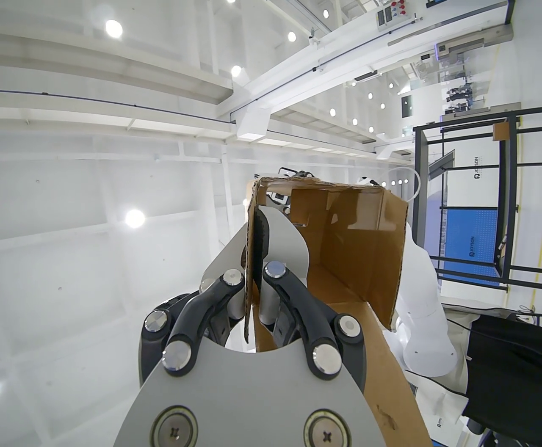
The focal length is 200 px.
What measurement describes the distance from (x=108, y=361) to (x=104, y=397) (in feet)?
2.752

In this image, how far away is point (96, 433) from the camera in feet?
12.938

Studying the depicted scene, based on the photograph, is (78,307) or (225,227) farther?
(225,227)

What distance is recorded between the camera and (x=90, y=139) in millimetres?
3705

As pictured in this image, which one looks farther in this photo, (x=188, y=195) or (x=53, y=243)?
(x=188, y=195)

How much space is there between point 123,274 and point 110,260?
390mm

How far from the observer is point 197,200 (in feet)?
16.570

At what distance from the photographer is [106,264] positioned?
400.0 cm

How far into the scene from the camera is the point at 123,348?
4.272 meters

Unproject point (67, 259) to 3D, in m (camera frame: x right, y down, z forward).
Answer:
(-3.531, 0.736, 3.610)

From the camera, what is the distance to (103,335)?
4.021 meters

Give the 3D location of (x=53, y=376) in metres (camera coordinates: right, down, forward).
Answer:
(-3.870, 2.956, 3.464)

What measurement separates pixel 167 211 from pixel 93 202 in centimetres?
133.1

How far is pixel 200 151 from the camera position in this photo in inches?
196.34

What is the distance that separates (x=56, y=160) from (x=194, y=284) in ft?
12.211

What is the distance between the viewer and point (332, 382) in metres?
0.077

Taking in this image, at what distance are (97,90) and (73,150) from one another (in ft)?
3.900

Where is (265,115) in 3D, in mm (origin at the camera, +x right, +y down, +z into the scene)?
(102, -2382, 4618)

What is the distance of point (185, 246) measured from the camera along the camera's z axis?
4.934 m

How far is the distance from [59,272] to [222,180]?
375.6cm
